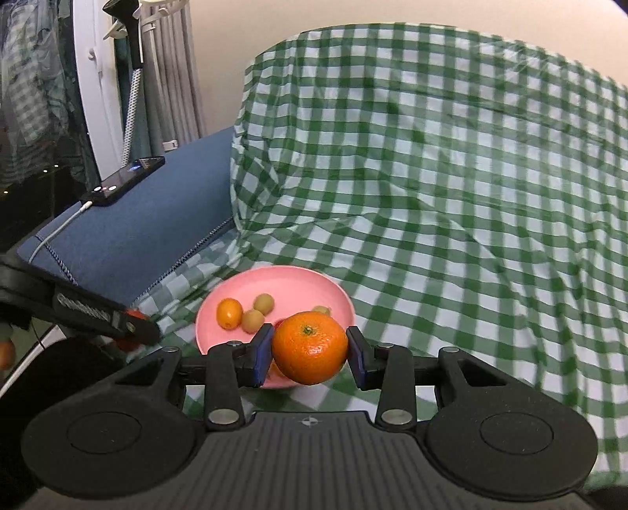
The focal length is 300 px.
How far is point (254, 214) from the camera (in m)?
0.58
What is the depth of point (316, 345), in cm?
11.7
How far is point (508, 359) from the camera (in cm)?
29.6
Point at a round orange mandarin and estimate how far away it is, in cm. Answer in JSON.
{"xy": [309, 347], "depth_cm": 11.6}
